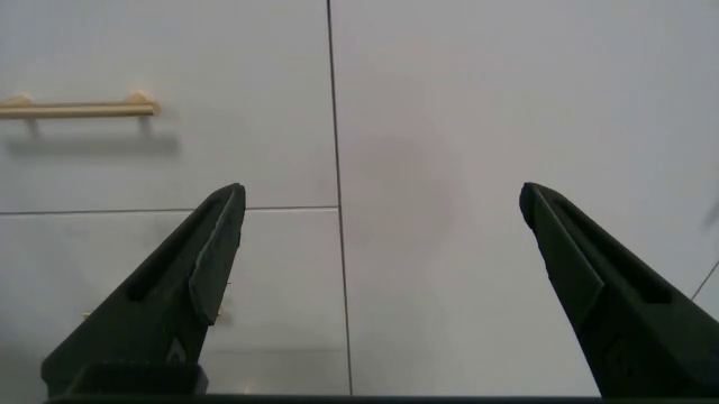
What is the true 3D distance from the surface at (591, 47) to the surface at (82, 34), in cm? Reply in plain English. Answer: The estimated distance from the surface at (82, 34) to the surface at (591, 47) is 35.6 cm.
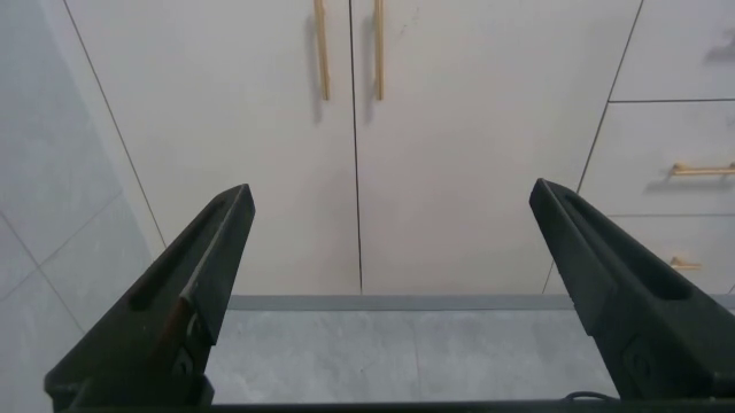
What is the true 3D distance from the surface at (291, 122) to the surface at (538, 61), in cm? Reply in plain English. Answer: The estimated distance from the surface at (538, 61) to the surface at (291, 122) is 36.8 cm.
